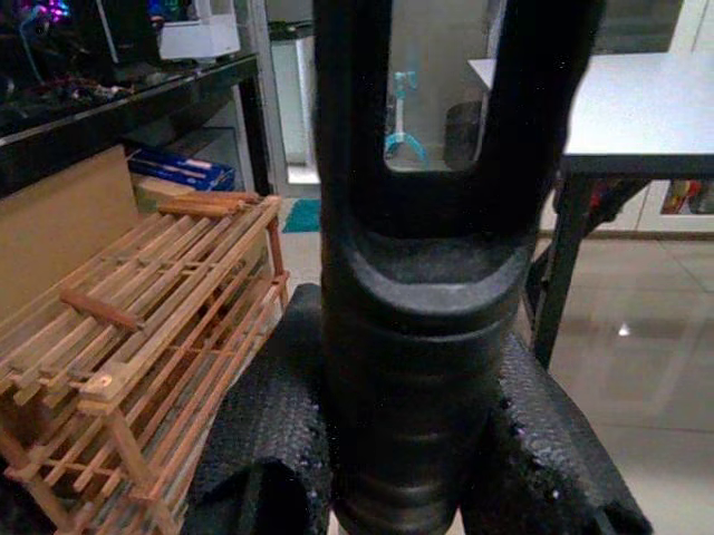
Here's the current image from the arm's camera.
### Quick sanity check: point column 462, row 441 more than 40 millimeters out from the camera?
Yes.

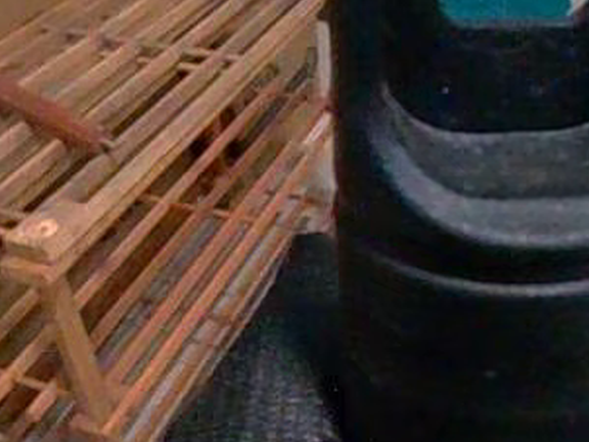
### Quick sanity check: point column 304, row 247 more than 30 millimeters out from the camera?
Yes.

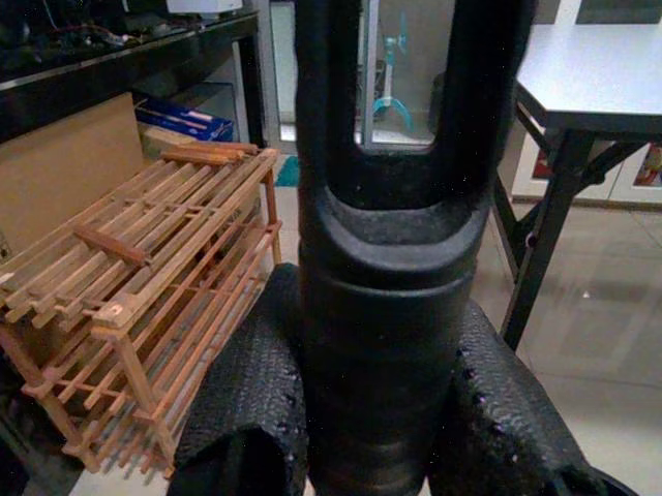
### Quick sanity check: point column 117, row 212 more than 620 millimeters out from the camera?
Yes.

